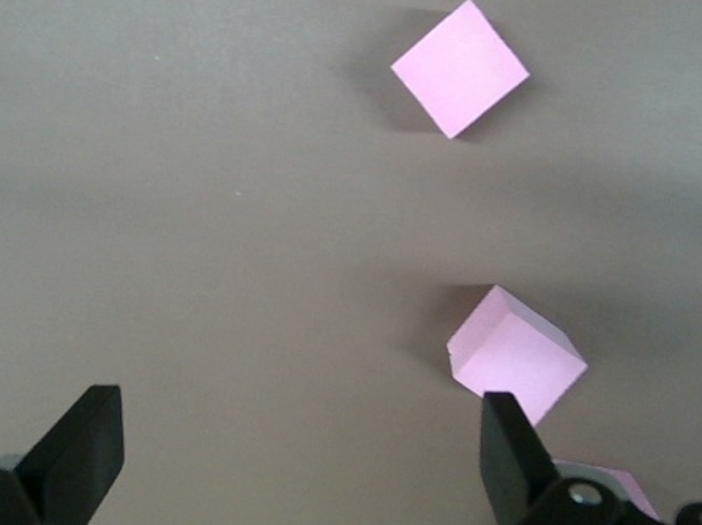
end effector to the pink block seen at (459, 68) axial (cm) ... 22.0
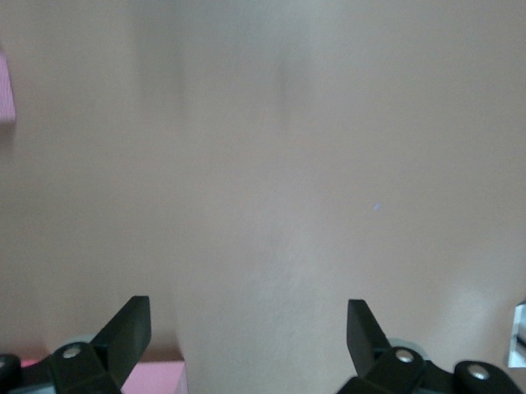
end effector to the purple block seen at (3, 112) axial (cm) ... 16.4
